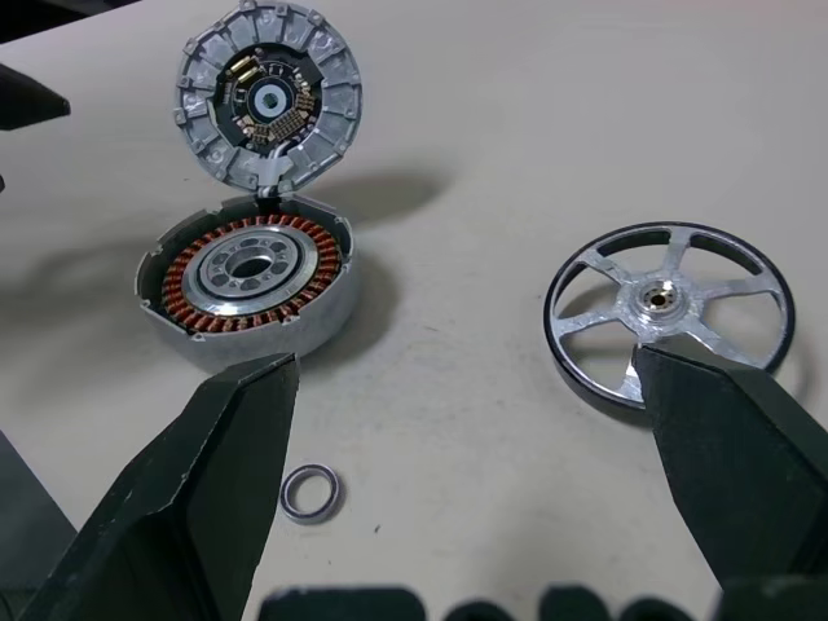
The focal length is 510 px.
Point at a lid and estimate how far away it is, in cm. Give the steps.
Position in the image: (268, 89)
Edge pixels: (194, 153), (344, 40)
Apparent size = sqrt((344 - 194)**2 + (153 - 40)**2) = 188 px
Actual size ~ 8.9 cm
Depth = focal length * actual size / apparent size = 510 * 8.9 / 188 = 24.1 cm
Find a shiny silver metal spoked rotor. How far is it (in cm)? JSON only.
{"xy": [660, 303], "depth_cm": 20.4}
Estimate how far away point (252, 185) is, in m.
0.241
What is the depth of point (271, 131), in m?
0.243
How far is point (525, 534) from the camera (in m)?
0.162
